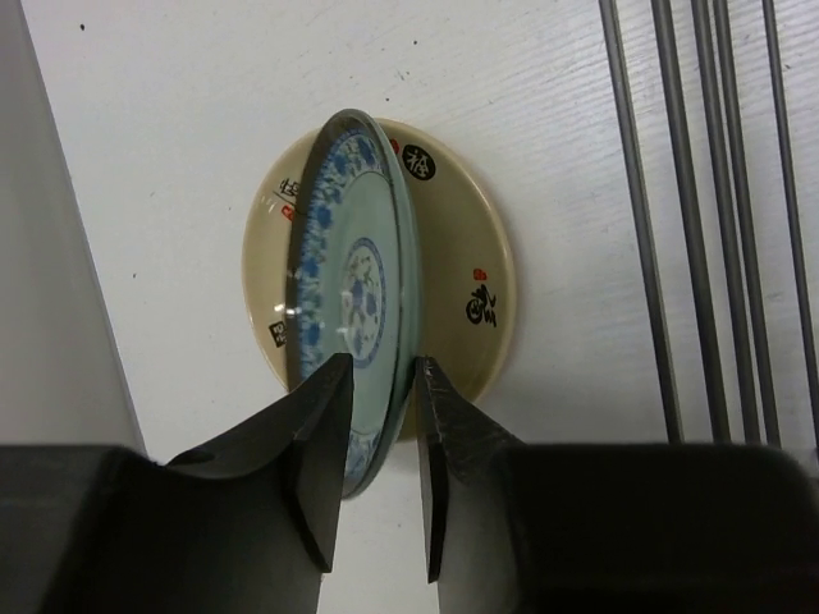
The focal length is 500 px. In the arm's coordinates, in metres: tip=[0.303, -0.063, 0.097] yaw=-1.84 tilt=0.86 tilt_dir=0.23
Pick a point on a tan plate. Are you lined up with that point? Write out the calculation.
Tan plate: at (463, 275)
Spot straight below the gripper: (473, 327)
Gap right in the picture ≈ -0.005 m
Gap up in the picture ≈ 0.022 m
Picture right, in the arm's axes = (cos(yaw), sin(yaw)) = (cos(-1.84), sin(-1.84)) = (-0.266, -0.964)
Picture up, in the arm's axes = (-sin(yaw), cos(yaw)) = (0.964, -0.266)
Move = gap right · picture right + gap up · picture up = -0.005 · (-0.266, -0.964) + 0.022 · (0.964, -0.266) = (0.023, -0.001) m
New position = tip + move = (0.303, -0.063) + (0.023, -0.001) = (0.326, -0.064) m
Length of the move = √(0.023² + (-0.001)²) = 0.023 m
Lined up (within 0.02 m)? 0.023 ≥ 0.02, so no
